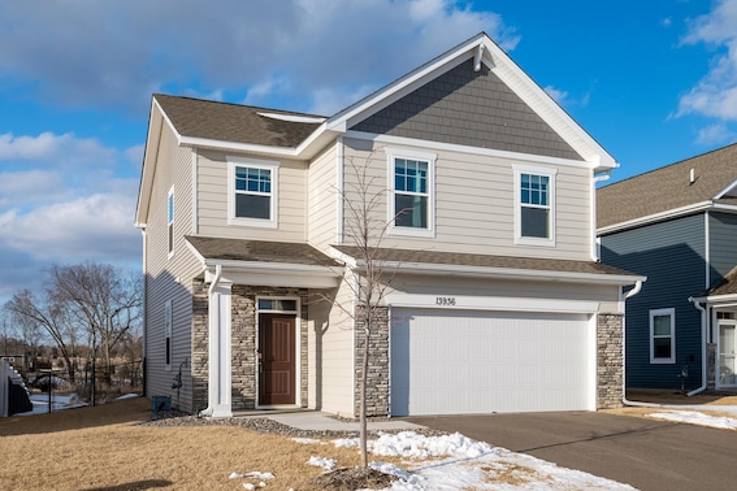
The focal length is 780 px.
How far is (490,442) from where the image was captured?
1172 centimetres

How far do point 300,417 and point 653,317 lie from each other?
13384mm

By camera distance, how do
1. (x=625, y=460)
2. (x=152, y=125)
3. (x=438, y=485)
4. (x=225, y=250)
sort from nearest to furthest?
(x=438, y=485)
(x=625, y=460)
(x=225, y=250)
(x=152, y=125)

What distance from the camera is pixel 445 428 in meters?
13.1

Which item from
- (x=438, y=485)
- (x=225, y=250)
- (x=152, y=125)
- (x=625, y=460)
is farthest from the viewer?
(x=152, y=125)

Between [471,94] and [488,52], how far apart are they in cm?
100

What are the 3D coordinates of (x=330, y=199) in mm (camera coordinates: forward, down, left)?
(15861, -937, 765)

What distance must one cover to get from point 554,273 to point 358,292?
4339 millimetres

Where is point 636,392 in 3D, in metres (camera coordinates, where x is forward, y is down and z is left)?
(22.93, 4.34, -7.88)

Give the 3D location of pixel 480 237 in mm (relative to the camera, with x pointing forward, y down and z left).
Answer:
(16749, -182, -2399)

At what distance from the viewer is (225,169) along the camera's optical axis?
54.8 ft

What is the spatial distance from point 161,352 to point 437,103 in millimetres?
9907

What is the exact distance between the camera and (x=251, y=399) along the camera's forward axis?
52.4 ft

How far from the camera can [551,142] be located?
17680mm

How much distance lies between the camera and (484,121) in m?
17.1

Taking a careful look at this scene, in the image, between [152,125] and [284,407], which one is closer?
[284,407]

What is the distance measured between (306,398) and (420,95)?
272 inches

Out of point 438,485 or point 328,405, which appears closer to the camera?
point 438,485

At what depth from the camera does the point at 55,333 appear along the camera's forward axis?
41517mm

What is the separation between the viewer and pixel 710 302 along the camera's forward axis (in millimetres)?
21347

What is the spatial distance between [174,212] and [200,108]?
259 centimetres

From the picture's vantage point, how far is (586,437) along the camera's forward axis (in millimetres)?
12534
